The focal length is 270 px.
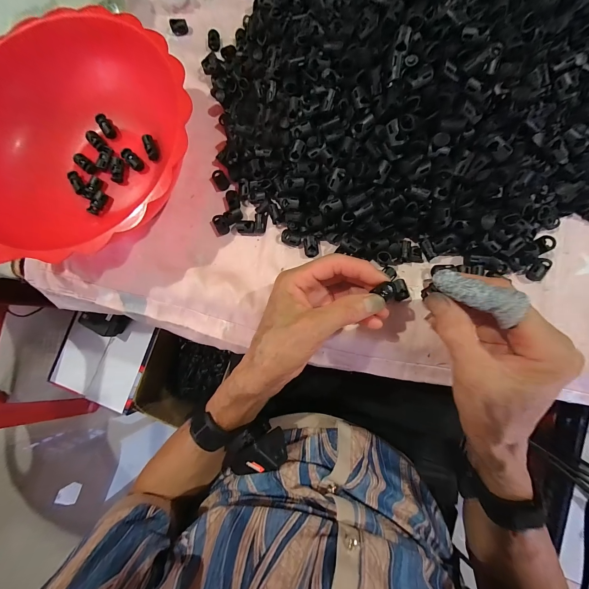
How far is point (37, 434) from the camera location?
0.79 meters

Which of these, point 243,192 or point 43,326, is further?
point 43,326

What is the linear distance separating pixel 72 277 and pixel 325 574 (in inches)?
14.14

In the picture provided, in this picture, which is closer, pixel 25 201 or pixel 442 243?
pixel 442 243

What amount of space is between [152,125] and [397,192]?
27.4 cm

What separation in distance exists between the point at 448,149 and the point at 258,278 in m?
0.20

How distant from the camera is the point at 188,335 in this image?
29.9cm

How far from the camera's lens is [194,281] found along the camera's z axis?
0.28m

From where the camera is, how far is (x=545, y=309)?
0.784 feet

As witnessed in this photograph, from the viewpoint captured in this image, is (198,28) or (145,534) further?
(198,28)

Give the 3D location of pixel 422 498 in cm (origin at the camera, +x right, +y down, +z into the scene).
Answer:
(13.2, 21.1, 27.7)

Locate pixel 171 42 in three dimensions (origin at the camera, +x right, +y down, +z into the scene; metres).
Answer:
(-0.149, -0.306, 0.325)

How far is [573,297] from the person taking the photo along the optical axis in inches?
9.44

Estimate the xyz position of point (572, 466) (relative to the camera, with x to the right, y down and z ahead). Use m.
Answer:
(0.369, 0.229, 0.355)

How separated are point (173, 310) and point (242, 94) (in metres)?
0.25

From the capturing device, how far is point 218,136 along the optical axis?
311 mm

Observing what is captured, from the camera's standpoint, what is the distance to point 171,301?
11.56 inches

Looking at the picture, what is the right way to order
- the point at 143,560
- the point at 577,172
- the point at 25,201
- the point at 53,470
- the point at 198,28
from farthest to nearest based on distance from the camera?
the point at 53,470, the point at 198,28, the point at 25,201, the point at 577,172, the point at 143,560

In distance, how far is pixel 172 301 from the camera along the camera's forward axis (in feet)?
0.96

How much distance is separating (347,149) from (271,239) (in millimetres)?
108

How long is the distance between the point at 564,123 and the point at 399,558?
372 mm

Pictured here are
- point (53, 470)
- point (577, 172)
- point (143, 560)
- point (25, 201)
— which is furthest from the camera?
point (53, 470)

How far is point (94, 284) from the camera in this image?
297 millimetres
